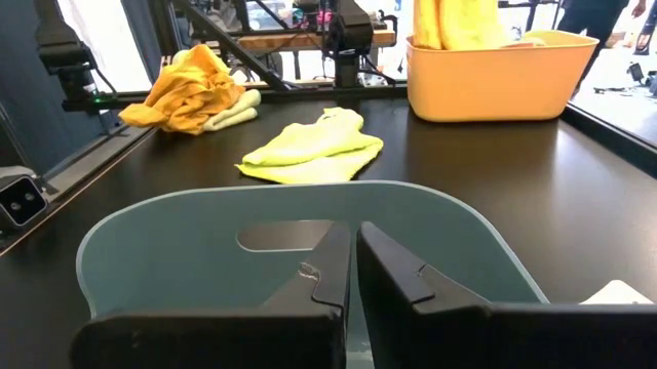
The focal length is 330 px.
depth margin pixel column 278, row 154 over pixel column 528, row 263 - 0.167m
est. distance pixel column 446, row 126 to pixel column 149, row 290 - 0.502m
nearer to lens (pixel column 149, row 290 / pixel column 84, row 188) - Pixel column 149, row 290
